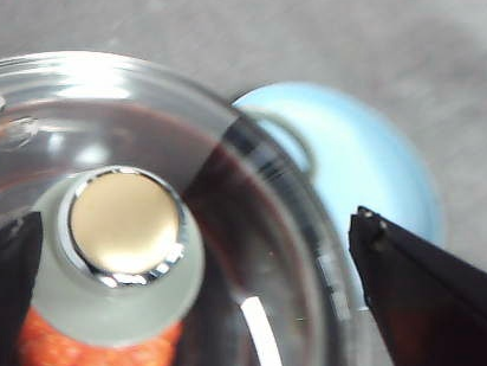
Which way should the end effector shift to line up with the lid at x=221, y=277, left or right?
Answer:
Right.
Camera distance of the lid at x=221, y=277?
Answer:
29.8 centimetres.
